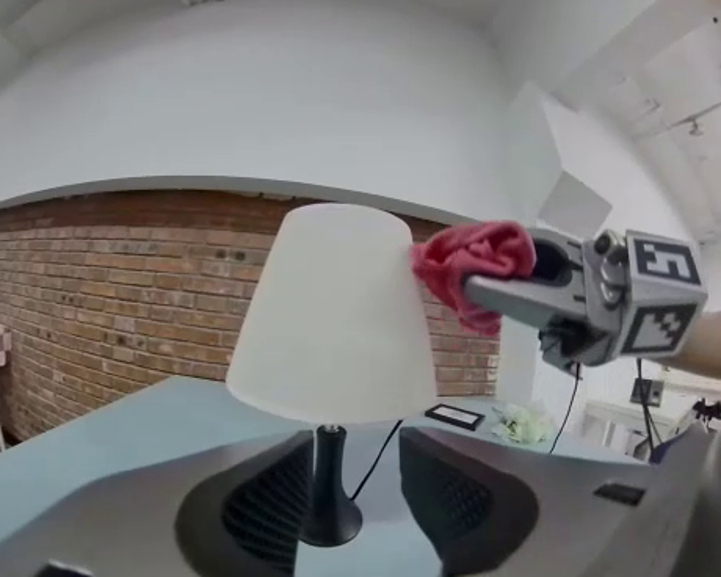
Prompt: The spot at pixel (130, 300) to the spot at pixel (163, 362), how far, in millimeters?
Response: 271 mm.

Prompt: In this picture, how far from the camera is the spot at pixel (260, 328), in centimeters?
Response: 17.1 cm.

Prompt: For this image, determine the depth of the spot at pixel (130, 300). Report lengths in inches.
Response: 25.6 in.

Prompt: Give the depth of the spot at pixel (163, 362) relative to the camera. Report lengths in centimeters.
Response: 64.9 cm.

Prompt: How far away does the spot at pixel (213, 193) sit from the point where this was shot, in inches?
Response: 29.9 in.

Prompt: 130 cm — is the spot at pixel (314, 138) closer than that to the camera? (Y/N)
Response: Y.

